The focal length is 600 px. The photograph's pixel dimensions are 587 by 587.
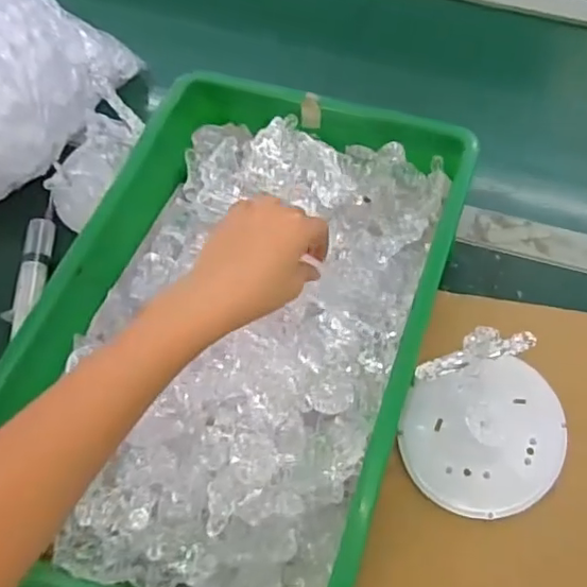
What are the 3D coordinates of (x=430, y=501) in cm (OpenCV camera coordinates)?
(10.9, 16.2, 45.4)

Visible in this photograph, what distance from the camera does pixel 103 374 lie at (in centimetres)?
35.0

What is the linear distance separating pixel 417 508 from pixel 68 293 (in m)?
0.31

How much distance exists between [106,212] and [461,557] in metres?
0.38

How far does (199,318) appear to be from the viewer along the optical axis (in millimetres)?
371

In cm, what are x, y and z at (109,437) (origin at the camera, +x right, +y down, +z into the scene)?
(-9.2, 7.7, 35.2)

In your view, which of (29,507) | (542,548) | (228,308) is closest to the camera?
(29,507)

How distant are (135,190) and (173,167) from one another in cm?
5.2

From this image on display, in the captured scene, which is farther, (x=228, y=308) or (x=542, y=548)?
(x=542, y=548)

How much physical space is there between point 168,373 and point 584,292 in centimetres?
35.6

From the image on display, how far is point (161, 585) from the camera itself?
443 millimetres

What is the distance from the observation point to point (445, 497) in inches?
17.39

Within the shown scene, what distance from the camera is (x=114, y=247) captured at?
20.63 inches

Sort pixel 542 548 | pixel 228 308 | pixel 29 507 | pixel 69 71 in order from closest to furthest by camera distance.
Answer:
1. pixel 29 507
2. pixel 228 308
3. pixel 542 548
4. pixel 69 71

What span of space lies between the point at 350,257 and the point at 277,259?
123 mm

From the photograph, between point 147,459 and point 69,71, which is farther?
point 69,71

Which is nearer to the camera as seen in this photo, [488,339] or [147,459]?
[488,339]

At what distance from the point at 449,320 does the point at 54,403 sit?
0.30 meters

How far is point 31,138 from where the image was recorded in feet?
1.88

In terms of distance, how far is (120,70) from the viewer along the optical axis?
688 mm

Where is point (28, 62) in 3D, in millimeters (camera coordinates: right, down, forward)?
(-216, -199, 582)

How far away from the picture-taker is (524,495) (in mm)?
428

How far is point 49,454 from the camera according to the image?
0.33m
